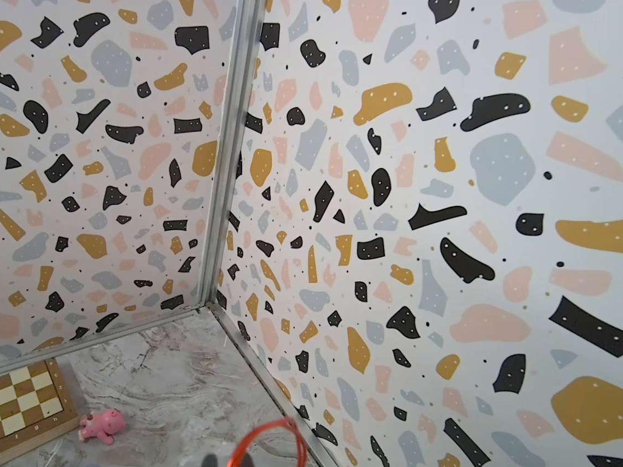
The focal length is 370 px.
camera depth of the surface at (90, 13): 0.461m.
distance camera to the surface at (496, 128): 0.409m.
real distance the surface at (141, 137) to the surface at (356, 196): 0.354m.
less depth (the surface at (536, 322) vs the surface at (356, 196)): The surface at (536, 322).
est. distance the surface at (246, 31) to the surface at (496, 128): 0.382m.
